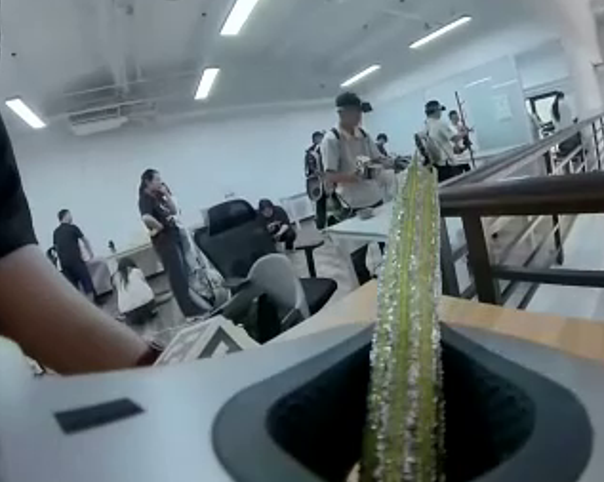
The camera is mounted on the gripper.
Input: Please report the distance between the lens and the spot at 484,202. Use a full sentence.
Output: Along the camera's viewing axis, the spot at 484,202 is 57.8 cm out.
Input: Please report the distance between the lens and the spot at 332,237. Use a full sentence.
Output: Along the camera's viewing axis, the spot at 332,237 is 193.7 cm out.
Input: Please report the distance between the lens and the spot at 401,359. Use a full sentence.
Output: Along the camera's viewing axis, the spot at 401,359 is 7.1 cm out.
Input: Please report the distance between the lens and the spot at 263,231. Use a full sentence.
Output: Along the camera's viewing axis, the spot at 263,231 is 208.5 cm out.
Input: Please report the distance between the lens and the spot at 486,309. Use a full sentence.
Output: Along the camera's viewing axis, the spot at 486,309 is 57.2 cm out.
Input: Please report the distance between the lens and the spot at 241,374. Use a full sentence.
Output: Along the camera's viewing axis, the spot at 241,374 is 8.1 cm out.
